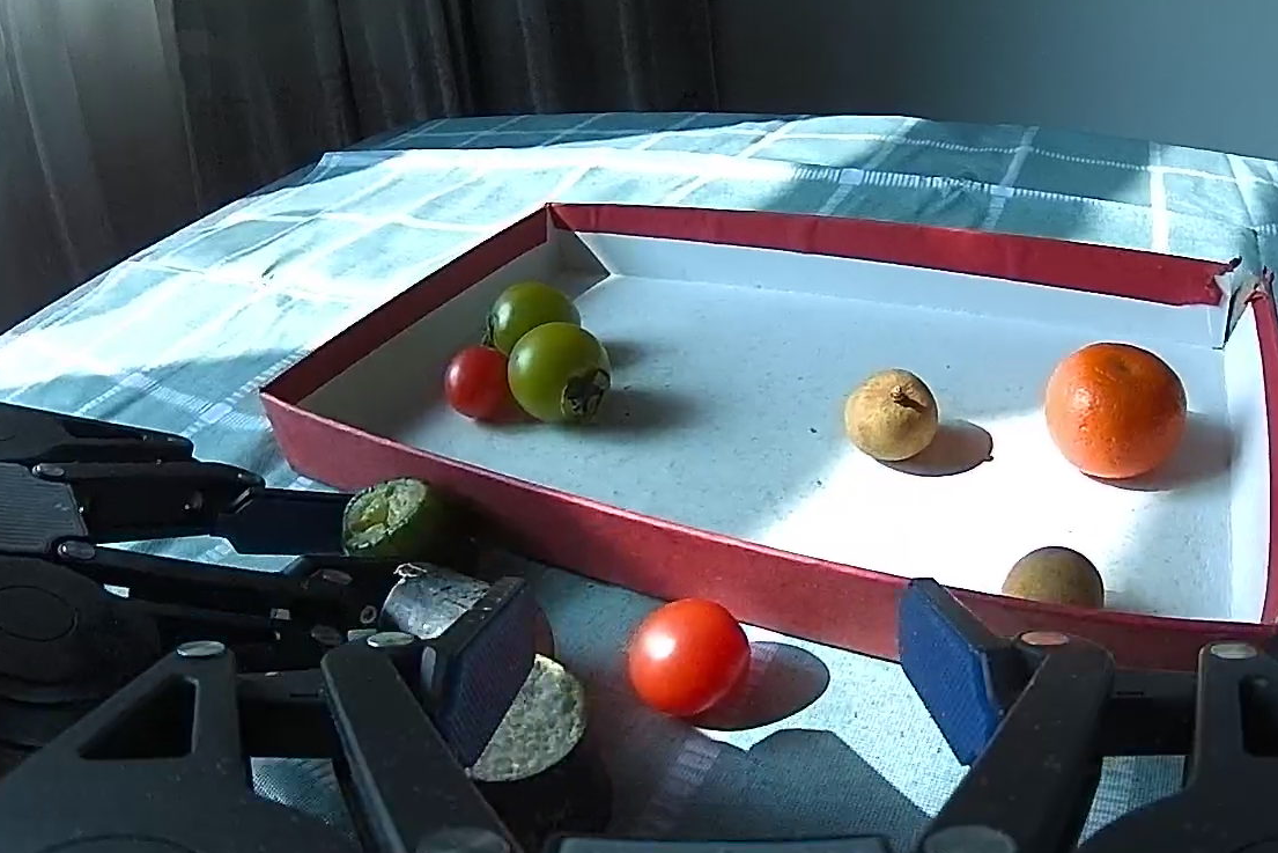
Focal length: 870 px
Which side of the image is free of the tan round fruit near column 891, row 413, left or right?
left
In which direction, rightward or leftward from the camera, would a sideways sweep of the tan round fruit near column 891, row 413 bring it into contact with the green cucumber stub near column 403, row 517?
leftward
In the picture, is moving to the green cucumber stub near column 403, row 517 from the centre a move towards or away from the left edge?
towards
